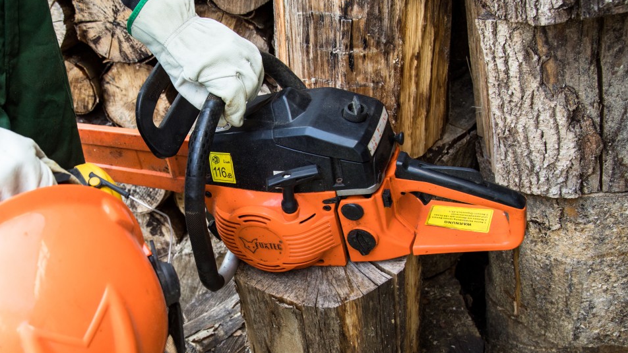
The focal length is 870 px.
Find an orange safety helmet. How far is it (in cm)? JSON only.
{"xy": [61, 332], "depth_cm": 75.1}
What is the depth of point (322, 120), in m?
0.985
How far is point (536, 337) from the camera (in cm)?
128.7
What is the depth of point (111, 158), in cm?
136.4
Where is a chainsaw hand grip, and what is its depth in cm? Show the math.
Position in the image: (198, 191)
Edges: (203, 283), (208, 95)
Apparent size = sqrt((208 - 203)**2 + (283 - 95)**2) = 188 px
Physical size ~ 20.7 cm
Distance from the camera = focal length * physical size / apparent size = 870 * 20.7 / 188 = 95.8 cm
